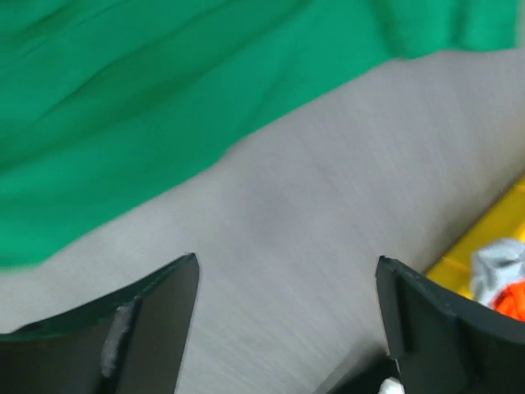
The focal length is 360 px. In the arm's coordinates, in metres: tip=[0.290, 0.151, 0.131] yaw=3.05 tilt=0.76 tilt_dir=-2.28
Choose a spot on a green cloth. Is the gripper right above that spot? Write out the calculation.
Green cloth: at (126, 94)
Going straight down, the gripper lands at: (208, 206)
Offset right in the picture ≈ -0.046 m
Offset up in the picture ≈ 0.070 m
Picture right, in the arm's axes = (cos(yaw), sin(yaw)) = (cos(3.05), sin(3.05)) = (-0.996, 0.091)
Picture up, in the arm's axes = (-sin(yaw), cos(yaw)) = (-0.091, -0.996)
Move = offset right · picture right + offset up · picture up = -0.046 · (-0.996, 0.091) + 0.070 · (-0.091, -0.996) = (0.039, -0.074) m
New position = tip + move = (0.290, 0.151) + (0.039, -0.074) = (0.329, 0.077) m
Distance to move = √(0.039² + (-0.074)²) = 0.084 m
Lined up (within 0.02 m)? 0.084 ≥ 0.02, so no
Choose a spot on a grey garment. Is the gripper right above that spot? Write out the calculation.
Grey garment: at (502, 264)
Going straight down, the gripper lands at: (208, 206)
Offset right in the picture ≈ 0.245 m
Offset up in the picture ≈ -0.066 m
Picture right, in the arm's axes = (cos(yaw), sin(yaw)) = (cos(3.05), sin(3.05)) = (-0.996, 0.091)
Picture up, in the arm's axes = (-sin(yaw), cos(yaw)) = (-0.091, -0.996)
Move = offset right · picture right + offset up · picture up = 0.245 · (-0.996, 0.091) + (-0.066) · (-0.091, -0.996) = (-0.238, 0.088) m
New position = tip + move = (0.290, 0.151) + (-0.238, 0.088) = (0.052, 0.239) m
Distance to move = √((-0.238)² + 0.088²) = 0.254 m
Lined up (within 0.02 m)? 0.254 ≥ 0.02, so no
